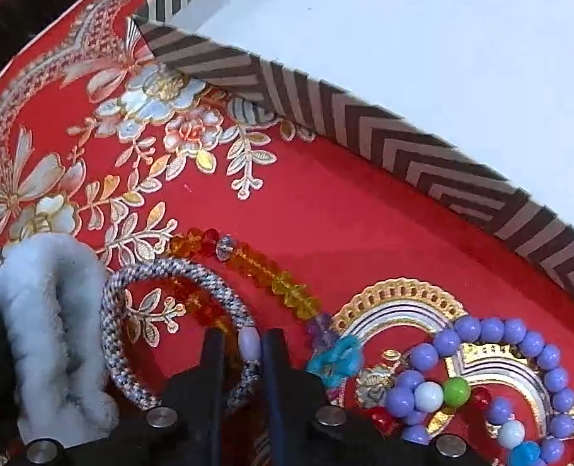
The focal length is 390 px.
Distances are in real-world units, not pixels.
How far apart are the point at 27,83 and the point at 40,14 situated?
18.3 centimetres

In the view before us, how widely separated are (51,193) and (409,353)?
17.8 centimetres

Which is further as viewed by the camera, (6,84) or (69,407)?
(6,84)

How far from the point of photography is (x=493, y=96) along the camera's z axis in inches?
6.11

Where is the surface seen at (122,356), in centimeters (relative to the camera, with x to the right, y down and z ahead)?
(-5.4, 4.2, 11.7)

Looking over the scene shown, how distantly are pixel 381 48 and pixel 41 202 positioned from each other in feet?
0.615

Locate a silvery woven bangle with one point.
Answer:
[131, 356]

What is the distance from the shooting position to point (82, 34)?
22.3 cm

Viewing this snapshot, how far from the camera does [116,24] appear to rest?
21.9 centimetres

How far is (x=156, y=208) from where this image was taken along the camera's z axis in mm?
157

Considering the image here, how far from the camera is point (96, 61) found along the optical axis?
8.09 inches

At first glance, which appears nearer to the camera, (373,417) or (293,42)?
(373,417)

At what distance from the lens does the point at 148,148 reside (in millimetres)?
170

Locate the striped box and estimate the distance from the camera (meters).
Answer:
(421, 153), 0.120 meters

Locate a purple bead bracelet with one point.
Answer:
[502, 356]

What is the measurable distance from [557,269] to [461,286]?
0.038 meters

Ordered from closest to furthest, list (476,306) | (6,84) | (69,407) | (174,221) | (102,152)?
(69,407) < (476,306) < (174,221) < (102,152) < (6,84)

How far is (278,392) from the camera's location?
0.089 metres

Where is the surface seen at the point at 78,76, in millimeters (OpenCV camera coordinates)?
(-127, -100, 203)

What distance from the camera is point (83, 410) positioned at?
104 millimetres
